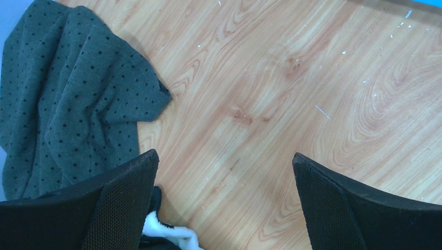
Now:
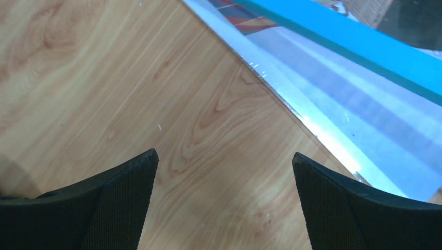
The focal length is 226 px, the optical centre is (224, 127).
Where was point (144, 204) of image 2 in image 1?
on the gripper
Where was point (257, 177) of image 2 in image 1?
[289, 31]
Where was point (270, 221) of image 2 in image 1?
[299, 64]
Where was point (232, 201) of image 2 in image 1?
[268, 51]
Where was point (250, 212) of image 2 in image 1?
[282, 58]
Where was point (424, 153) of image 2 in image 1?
out of view
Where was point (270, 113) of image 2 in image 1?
out of view
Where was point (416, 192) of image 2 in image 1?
out of view
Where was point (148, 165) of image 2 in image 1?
on the gripper
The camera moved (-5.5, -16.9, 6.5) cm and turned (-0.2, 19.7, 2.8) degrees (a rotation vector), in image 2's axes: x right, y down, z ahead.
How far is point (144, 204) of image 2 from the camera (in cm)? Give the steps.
Same point in image 1: it moves with the camera, so can't triangulate
Depth by eye: about 12.8 cm
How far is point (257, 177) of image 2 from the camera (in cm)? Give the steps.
Same point in image 1: (289, 31)
Lens distortion: small
With the camera's turn undone = (289, 31) rotated by (0.2, -19.7, -2.8) degrees = (205, 32)
Parallax in y = 32 - 177 = -145 px
Pixels from centre = 32 - 127 = -95 px
Depth = (focal length * move down - pixels from centre * move ahead) / parallax = (226 * (-16.9) - (-95) * 6.5) / (-145) = (-3819.4 - (-617.5)) / (-145) = -3201.9 / (-145) = 22.1 cm
